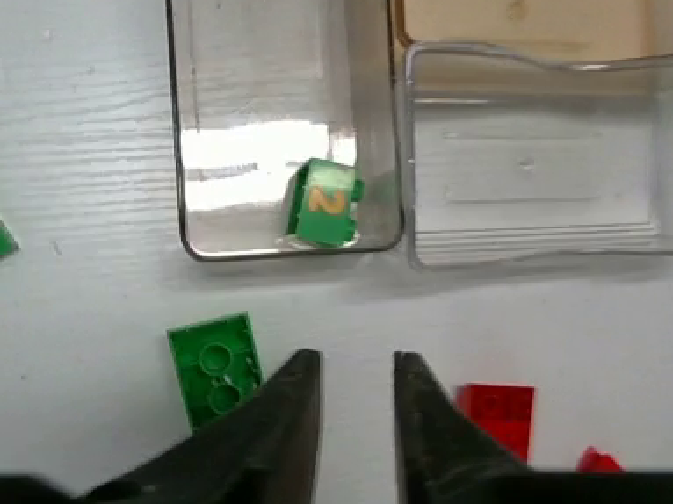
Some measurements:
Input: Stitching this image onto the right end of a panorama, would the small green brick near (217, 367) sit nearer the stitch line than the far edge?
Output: Yes.
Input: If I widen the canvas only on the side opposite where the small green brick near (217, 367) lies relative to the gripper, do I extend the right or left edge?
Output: Right.
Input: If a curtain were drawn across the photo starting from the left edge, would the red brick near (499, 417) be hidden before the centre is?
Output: No.
